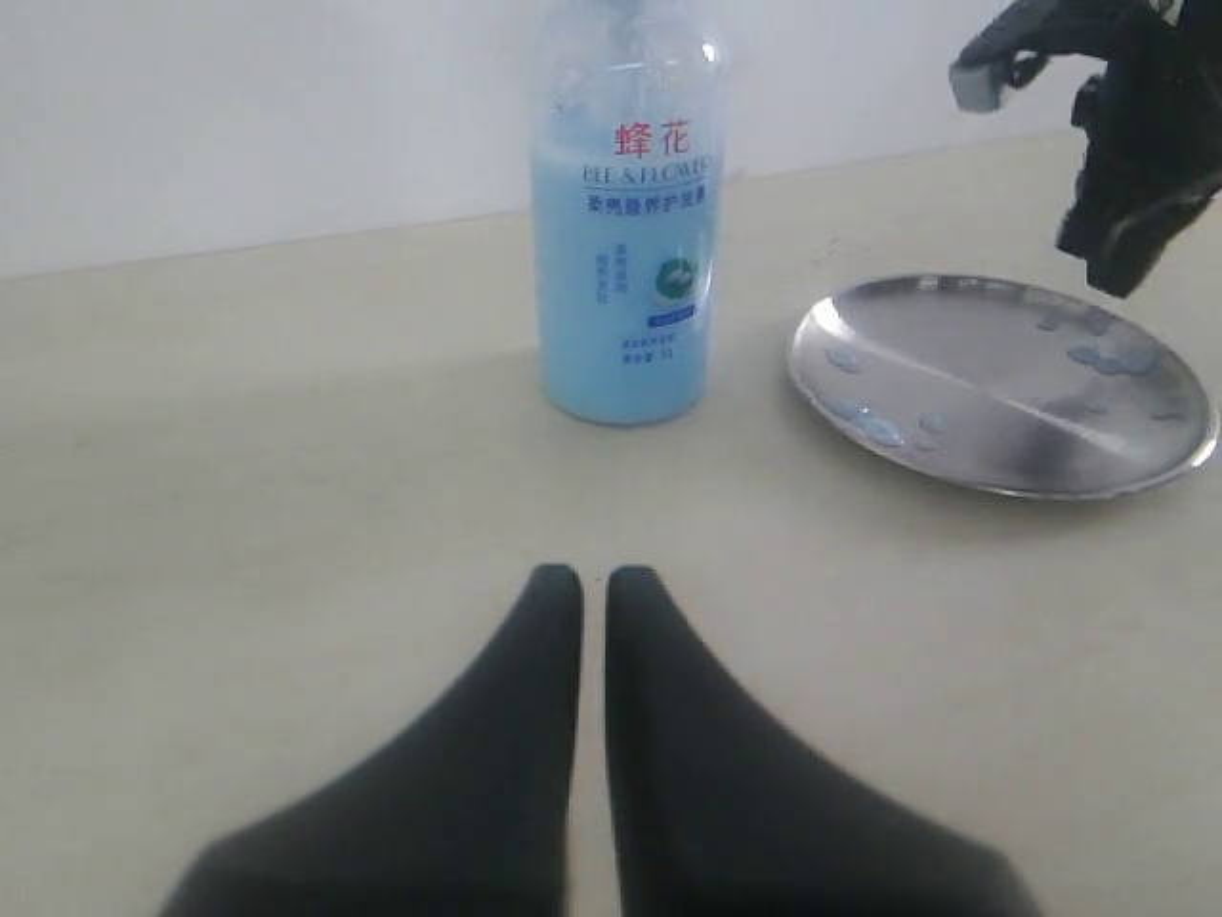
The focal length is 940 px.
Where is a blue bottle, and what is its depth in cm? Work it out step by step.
Position in the image: (627, 251)
Edges: (532, 211), (718, 214)
Size in pixels = sqrt((718 - 532)^2 + (214 - 211)^2) = 186 px
Real size: about 8.1 cm
Depth = focal length * real size / size in pixels = 940 * 8.1 / 186 = 40.9 cm
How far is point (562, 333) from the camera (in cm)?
44.1
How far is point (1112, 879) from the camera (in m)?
0.272
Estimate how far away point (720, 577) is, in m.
0.373
